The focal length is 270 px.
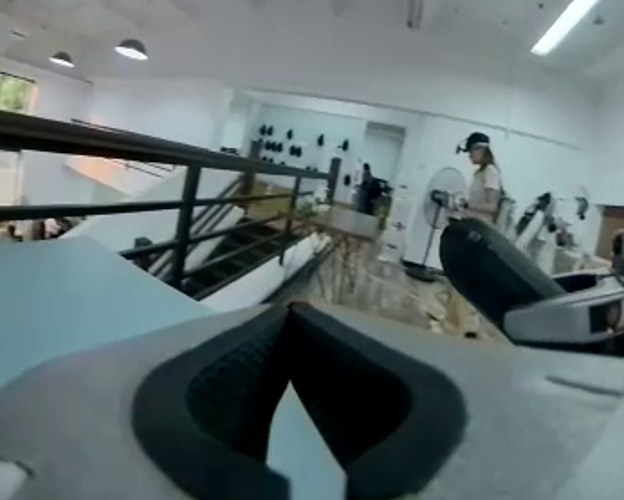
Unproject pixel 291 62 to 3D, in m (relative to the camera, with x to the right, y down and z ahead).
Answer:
(-0.303, -2.954, 3.609)

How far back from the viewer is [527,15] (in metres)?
1.961

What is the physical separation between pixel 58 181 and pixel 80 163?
0.678m

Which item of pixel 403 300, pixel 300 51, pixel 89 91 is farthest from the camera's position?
pixel 89 91

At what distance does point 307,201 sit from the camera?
6.259 ft

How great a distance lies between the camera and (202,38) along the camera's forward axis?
3722 mm

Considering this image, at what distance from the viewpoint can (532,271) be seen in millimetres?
195

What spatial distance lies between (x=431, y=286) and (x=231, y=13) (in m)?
5.394

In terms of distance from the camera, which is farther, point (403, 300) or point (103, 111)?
point (103, 111)

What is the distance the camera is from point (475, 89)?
2.997m

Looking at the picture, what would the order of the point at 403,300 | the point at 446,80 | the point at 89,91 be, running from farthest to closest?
1. the point at 89,91
2. the point at 446,80
3. the point at 403,300

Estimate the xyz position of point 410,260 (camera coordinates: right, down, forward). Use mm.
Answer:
(1381, 187, 3845)

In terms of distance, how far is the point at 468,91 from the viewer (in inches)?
119.52

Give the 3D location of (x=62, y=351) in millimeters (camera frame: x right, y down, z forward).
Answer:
(-315, 155, 283)

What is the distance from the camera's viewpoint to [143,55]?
306.1 centimetres

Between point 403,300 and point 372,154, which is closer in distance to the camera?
point 403,300

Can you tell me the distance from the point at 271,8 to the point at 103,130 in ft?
14.930

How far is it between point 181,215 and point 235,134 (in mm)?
4684

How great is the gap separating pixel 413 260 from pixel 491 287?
3818 millimetres

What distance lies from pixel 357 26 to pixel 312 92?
129.2 cm

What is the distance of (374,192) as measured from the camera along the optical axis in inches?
228.57

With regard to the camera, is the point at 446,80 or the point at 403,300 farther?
the point at 446,80

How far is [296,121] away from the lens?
17.990ft
